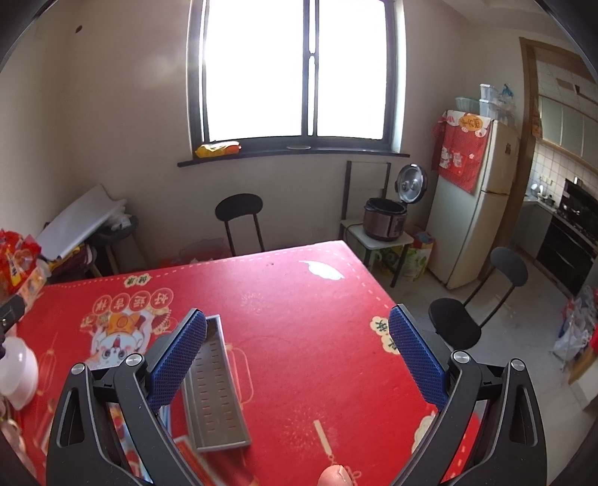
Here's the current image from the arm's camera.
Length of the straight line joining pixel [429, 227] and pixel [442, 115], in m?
0.94 metres

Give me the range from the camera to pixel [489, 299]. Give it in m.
1.47 metres

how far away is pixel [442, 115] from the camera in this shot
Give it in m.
1.27 metres

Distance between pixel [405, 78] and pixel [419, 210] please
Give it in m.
1.13 metres

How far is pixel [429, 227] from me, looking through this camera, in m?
1.72 metres

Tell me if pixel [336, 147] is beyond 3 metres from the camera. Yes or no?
No

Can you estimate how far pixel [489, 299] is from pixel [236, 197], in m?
2.16 metres

